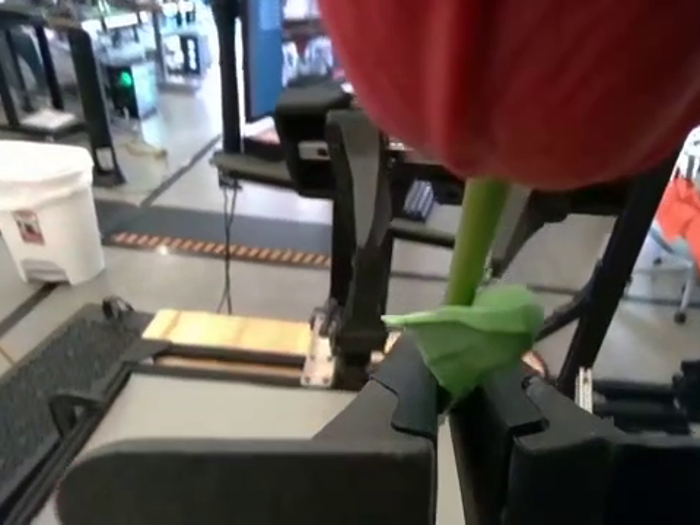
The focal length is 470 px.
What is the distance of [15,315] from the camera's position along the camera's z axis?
7.423 feet

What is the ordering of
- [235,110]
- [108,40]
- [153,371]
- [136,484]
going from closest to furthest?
[136,484] → [153,371] → [235,110] → [108,40]

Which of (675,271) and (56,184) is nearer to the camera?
(56,184)

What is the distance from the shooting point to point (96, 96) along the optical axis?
326.3 centimetres

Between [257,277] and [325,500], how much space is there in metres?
2.600

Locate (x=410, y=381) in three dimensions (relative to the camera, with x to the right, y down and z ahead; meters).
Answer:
(0.010, 0.019, 0.073)

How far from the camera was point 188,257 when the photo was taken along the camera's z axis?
272.2 centimetres

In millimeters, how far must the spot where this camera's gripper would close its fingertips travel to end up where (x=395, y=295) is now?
2402

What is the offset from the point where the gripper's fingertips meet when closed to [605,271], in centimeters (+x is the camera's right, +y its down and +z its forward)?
(33.4, -0.7, 51.5)

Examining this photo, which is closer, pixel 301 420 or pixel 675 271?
pixel 301 420

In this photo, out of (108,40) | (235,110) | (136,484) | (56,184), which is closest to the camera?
(136,484)

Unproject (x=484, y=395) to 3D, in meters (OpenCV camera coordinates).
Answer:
(0.021, 0.020, 0.070)

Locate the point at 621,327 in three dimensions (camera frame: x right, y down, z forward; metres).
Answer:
(1.431, 0.342, 2.348)

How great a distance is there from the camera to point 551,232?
314.4 centimetres

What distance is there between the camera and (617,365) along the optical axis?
2100 mm

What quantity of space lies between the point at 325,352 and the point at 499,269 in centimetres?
69.8

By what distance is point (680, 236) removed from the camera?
7.725 feet

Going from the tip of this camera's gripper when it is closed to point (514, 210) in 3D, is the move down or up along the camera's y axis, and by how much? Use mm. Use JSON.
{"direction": "up", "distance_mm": 40}

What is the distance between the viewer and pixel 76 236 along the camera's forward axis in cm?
238.0

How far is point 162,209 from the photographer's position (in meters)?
3.211

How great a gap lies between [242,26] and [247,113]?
0.184m

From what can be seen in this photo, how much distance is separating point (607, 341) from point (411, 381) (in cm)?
253.7

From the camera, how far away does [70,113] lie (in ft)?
13.490

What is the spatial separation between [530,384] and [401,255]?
278.5 cm

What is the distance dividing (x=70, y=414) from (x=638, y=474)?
838 millimetres

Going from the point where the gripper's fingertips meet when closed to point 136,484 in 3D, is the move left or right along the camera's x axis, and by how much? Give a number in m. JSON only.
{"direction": "left", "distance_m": 0.037}

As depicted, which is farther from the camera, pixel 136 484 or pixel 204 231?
pixel 204 231
